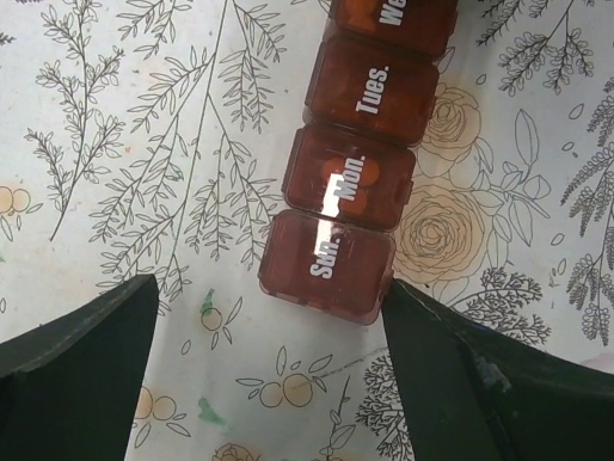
pixel (514, 449) depth (centimeters)	7.1
excess range of pixel (480, 77) relative to pixel (261, 283) (centimeters)	2.8
spatial distance pixel (514, 449) to pixel (498, 293) (centimeters)	11.5
pixel (596, 112) camera distance (centimeters)	17.9
pixel (314, 336) depth estimate (centimeters)	17.6
